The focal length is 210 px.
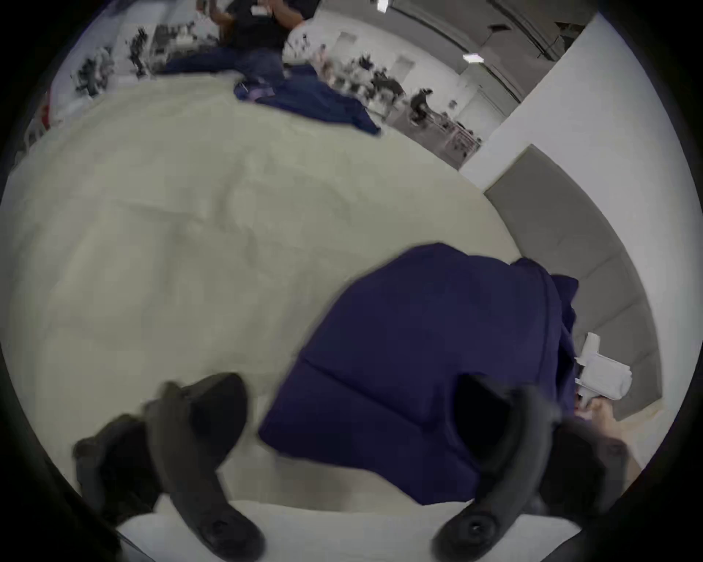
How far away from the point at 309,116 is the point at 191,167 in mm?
307

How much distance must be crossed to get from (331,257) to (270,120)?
318 millimetres

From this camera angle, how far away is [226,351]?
10.8 cm

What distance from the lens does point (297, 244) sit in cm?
17.4

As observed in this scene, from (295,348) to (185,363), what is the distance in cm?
7.3

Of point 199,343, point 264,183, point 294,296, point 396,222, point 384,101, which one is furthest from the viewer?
point 384,101

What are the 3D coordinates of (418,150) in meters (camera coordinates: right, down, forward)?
(0.234, -0.465, 0.618)

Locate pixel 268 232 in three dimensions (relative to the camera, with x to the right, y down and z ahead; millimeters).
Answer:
(-72, -42, 167)

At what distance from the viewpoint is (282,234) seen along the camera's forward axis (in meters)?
0.173

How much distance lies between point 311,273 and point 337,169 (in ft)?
0.623

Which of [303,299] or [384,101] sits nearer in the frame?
[303,299]

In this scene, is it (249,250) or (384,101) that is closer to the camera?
(249,250)

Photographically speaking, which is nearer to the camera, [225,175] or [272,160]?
[225,175]

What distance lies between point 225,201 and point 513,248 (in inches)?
32.10

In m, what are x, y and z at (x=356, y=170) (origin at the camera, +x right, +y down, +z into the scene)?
(0.008, -0.176, 0.299)

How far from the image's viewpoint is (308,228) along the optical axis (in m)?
0.189

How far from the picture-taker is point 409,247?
246 millimetres

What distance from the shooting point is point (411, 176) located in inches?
15.71

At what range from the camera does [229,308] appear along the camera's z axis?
4.79 inches

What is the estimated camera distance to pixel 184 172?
0.506 ft

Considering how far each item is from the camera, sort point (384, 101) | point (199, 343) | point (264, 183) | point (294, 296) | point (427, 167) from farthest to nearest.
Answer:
point (384, 101) > point (427, 167) > point (264, 183) > point (294, 296) > point (199, 343)

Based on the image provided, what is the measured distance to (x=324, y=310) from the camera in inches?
6.11

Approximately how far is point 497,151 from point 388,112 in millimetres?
1937
